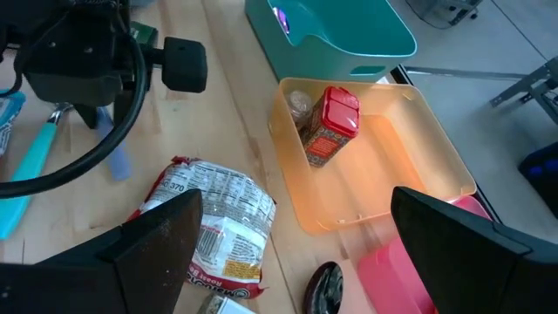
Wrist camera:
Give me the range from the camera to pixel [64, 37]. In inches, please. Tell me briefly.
In camera coordinates, pixel [64, 37] has a depth of 7.0 in.
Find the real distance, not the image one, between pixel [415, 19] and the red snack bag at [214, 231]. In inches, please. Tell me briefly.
Between pixel [415, 19] and the red snack bag at [214, 231], the distance is 132.9 in.
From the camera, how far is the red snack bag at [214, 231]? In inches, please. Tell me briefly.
From the lens, the red snack bag at [214, 231] is about 9.8 in away.
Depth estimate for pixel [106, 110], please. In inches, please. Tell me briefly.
Pixel [106, 110] lies at roughly 11.6 in from the camera.
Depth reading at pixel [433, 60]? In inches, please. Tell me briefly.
The camera sees pixel [433, 60] at a depth of 102.7 in.
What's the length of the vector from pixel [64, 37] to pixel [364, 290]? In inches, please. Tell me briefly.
The direct distance between pixel [64, 37] and pixel [364, 290] works out to 14.0 in.
